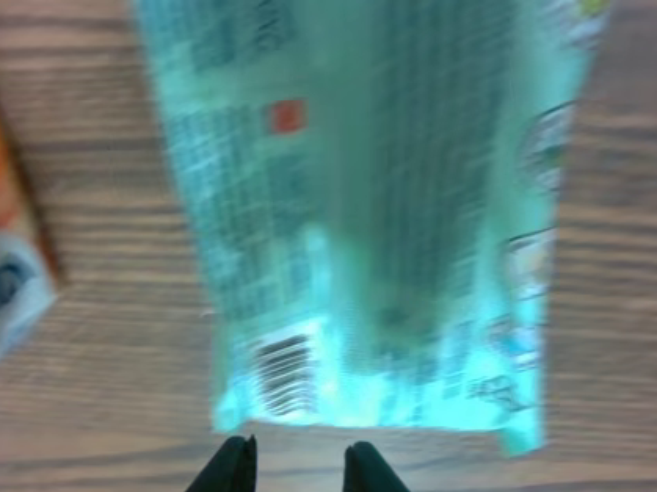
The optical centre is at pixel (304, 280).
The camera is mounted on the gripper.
Give the vector from the gripper fingertips to the barcode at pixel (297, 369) in cm, in the camera frame with x forward, y right, z up. [1.4, -0.1, 1.6]
